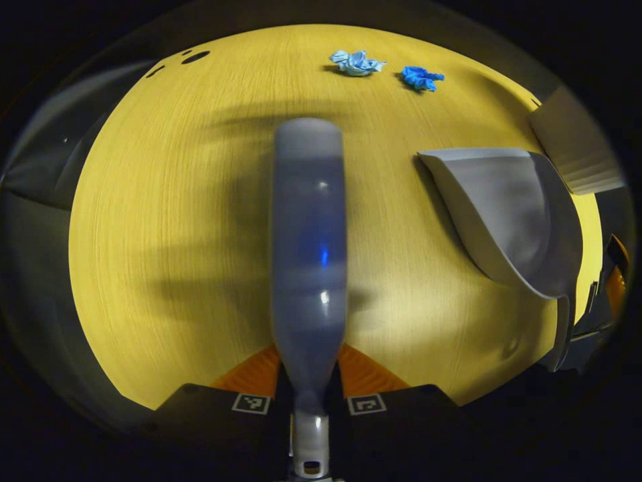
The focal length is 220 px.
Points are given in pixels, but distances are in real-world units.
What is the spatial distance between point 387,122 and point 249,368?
0.24 meters

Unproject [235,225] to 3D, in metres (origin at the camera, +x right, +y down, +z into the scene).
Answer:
(-0.061, -0.013, 0.144)

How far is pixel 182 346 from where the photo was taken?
0.430 ft

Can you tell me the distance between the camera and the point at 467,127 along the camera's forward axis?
6.77 inches

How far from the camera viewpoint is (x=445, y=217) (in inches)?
6.24

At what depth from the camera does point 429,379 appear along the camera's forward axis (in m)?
0.15

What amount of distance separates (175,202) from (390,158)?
0.18 m

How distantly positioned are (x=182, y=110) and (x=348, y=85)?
0.568 feet

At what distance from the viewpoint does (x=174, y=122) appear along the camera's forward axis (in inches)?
5.63

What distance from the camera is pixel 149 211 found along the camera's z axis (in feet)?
0.45

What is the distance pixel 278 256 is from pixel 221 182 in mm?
90

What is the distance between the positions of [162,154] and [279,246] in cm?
15.7

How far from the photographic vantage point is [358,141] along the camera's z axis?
6.20 inches

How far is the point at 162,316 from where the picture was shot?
13.2cm

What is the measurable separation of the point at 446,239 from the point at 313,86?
204mm

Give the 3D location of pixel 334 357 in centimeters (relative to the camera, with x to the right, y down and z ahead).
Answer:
(0.8, 7.1, 9.9)

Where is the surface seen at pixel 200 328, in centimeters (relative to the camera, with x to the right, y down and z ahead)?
(-9.3, 7.7, 13.5)

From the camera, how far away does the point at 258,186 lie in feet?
0.48
